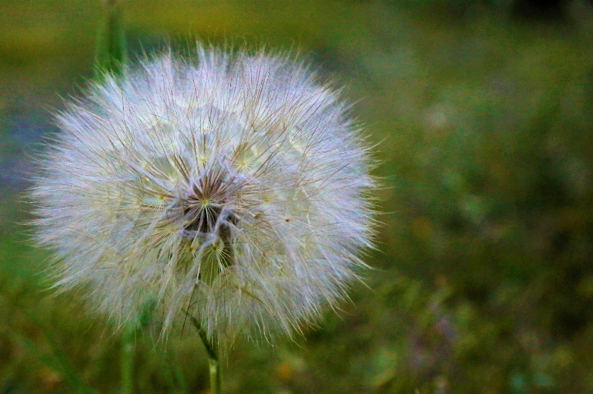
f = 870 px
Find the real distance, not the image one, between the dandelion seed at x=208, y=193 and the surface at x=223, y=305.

0.024m

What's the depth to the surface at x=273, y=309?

0.187m

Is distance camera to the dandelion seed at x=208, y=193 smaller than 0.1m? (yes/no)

No

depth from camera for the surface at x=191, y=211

0.185m

